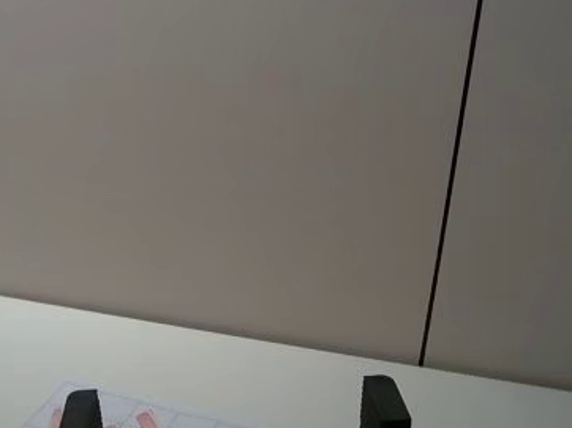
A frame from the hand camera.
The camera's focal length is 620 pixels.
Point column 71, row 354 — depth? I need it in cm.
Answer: 59.2
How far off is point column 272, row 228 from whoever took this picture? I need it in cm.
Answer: 61.2
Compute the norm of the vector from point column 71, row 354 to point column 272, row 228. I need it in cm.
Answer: 23.5
